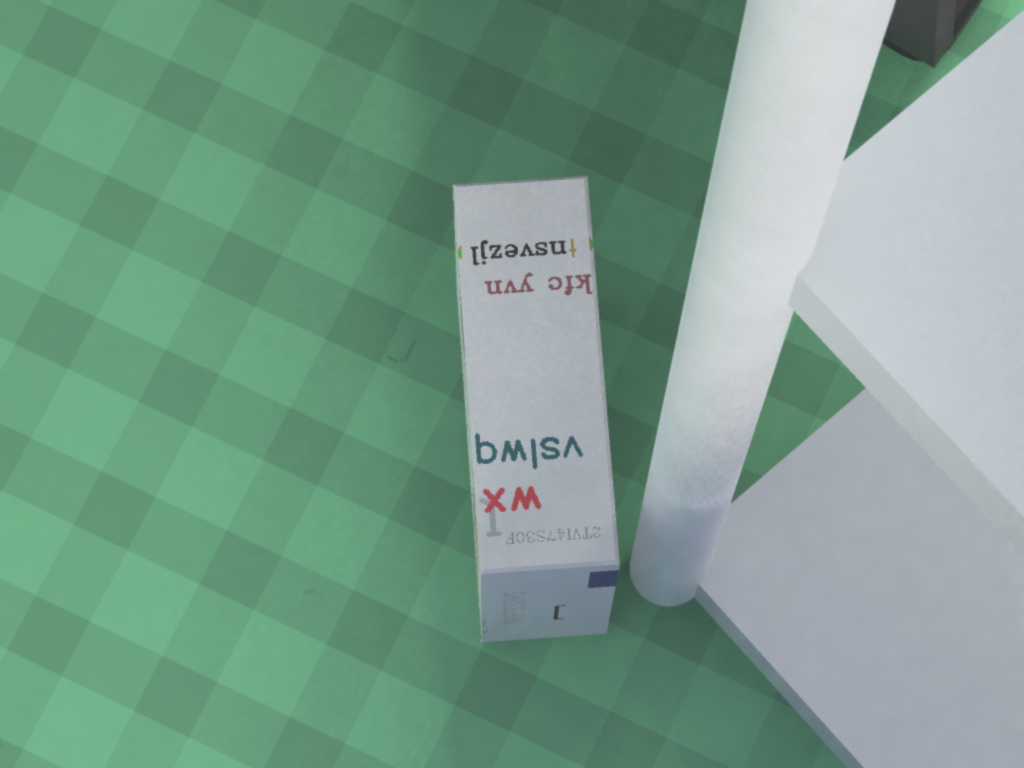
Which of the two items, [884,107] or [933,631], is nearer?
[933,631]

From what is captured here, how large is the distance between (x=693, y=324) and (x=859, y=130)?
239 millimetres

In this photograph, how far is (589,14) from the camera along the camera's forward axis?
72.3 centimetres

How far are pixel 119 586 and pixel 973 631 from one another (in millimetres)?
191

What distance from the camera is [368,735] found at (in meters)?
0.676

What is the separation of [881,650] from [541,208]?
0.415 feet

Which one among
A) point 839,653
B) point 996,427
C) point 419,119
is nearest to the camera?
point 996,427

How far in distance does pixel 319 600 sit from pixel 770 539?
102 millimetres

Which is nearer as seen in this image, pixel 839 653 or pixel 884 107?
pixel 839 653

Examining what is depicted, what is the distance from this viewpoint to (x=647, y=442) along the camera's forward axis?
2.280ft

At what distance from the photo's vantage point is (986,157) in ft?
1.509

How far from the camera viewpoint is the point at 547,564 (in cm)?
61.1

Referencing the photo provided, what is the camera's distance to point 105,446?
69.4 centimetres

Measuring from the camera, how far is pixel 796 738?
677mm

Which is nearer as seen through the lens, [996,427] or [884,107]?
[996,427]

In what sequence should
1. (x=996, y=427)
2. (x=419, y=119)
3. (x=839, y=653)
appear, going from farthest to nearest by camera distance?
(x=419, y=119) → (x=839, y=653) → (x=996, y=427)

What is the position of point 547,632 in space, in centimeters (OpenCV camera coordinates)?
(0.8, 5.5, 67.6)

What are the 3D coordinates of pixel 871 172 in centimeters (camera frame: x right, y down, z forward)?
(5.4, -3.2, 45.9)

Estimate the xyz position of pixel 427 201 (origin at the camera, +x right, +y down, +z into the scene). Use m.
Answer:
(-0.020, -0.043, 0.710)

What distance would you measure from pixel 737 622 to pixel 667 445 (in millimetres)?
117

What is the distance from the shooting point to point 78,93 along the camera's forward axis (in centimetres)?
71.7

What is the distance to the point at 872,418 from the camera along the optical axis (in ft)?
2.236

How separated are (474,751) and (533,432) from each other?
9.3 cm
